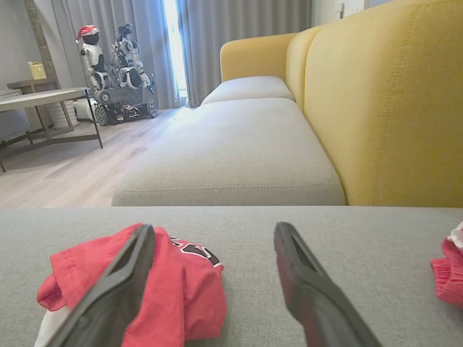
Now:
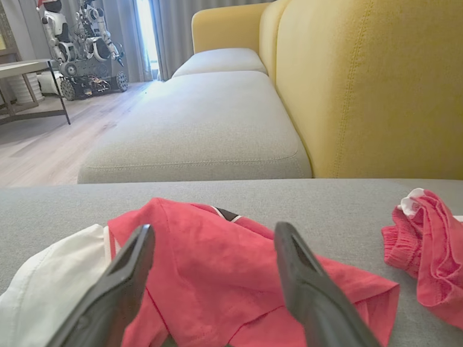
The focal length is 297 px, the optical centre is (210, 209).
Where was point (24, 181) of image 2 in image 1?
[58, 202]
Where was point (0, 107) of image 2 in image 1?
[38, 131]
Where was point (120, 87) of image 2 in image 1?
[150, 114]
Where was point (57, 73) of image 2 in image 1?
[92, 100]
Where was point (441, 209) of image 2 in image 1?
out of view
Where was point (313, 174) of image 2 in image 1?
[348, 202]
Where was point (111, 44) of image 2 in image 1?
[143, 74]
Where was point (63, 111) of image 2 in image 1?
[97, 136]
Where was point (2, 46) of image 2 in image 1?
[43, 75]
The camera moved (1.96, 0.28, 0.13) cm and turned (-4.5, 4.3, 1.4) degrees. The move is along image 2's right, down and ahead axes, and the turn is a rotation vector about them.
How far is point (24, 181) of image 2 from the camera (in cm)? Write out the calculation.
Match in image 1: (58, 202)
Lens distortion: small
Corrected for the turn = (58, 202) rotated by (4.5, -4.3, -1.4) degrees = (27, 182)
Disparity in x = 27 − 24 = 3 px, too small to triangulate
Depth by eye ≈ 149.3 cm
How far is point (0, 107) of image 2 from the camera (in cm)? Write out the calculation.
Match in image 1: (38, 131)
Lens distortion: small
Corrected for the turn = (38, 131) rotated by (4.5, -4.3, -1.4) degrees = (0, 106)
Disparity in y = 106 − 107 = -1 px, too small to triangulate
Depth by eye ≈ 274.5 cm
